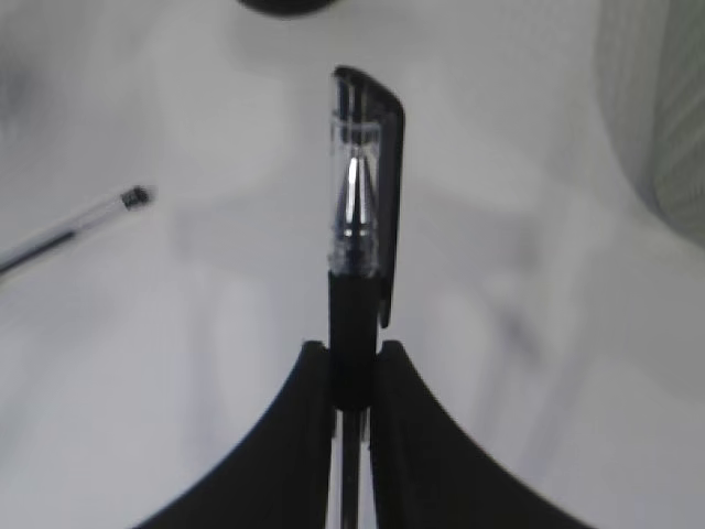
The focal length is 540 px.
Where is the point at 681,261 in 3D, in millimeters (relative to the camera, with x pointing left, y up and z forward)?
(-137, -8, 229)

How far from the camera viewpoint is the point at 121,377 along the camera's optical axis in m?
0.248

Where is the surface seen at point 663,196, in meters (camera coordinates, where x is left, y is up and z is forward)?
(-0.126, 0.019, 0.223)

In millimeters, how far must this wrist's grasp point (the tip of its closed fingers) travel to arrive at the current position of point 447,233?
131

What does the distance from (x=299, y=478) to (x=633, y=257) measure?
0.678 feet

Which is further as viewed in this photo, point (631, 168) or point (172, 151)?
point (172, 151)

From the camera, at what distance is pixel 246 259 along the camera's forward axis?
0.250m

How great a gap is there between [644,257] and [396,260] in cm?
10.5

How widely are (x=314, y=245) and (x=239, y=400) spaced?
7.6cm

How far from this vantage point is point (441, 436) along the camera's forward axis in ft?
0.261

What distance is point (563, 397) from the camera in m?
0.226

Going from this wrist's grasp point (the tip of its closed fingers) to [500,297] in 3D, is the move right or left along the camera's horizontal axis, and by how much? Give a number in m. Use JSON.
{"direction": "right", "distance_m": 0.064}

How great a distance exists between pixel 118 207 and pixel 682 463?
0.882 ft

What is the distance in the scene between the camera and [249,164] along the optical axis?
0.257 m

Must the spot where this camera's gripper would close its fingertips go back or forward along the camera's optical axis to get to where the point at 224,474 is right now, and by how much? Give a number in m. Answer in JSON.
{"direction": "back", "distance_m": 0.050}

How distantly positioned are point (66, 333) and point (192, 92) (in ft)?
0.423

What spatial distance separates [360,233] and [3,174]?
24.9 centimetres

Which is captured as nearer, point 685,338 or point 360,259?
point 360,259

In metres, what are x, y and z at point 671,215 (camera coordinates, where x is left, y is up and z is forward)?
(-0.128, 0.011, 0.221)

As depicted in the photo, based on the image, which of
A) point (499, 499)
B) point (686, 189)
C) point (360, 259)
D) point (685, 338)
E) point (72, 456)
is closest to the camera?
point (499, 499)

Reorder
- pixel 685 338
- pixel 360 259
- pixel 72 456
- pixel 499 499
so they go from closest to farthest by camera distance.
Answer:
pixel 499 499, pixel 360 259, pixel 685 338, pixel 72 456

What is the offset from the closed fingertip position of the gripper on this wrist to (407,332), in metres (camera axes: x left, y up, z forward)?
(-0.024, -0.013, 0.116)

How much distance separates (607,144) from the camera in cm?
24.0

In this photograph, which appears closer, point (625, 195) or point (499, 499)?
point (499, 499)

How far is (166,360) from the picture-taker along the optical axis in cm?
24.7

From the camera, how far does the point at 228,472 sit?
0.235ft

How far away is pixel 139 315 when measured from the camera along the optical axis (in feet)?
0.825
